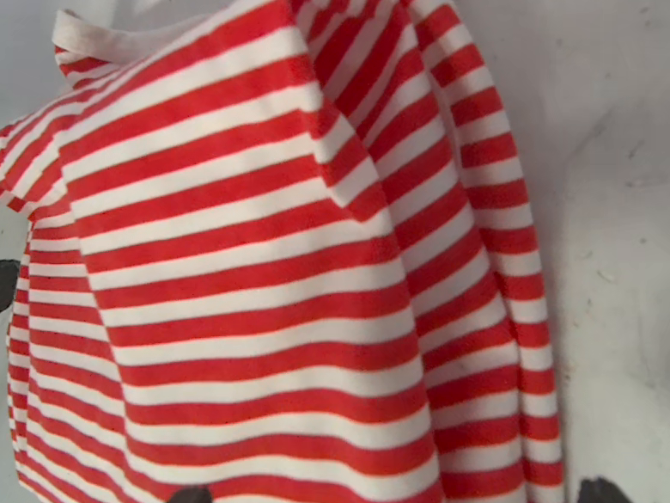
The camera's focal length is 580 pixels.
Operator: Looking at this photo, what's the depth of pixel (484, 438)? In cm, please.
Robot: Its depth is about 12.5 cm.
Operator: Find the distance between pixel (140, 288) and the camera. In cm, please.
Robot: About 15.0 cm.
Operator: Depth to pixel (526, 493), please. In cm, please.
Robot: Looks like 12.8 cm.
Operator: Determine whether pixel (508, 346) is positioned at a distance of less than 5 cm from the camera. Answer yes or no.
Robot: no
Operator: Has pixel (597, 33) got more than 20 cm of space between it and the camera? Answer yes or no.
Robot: no
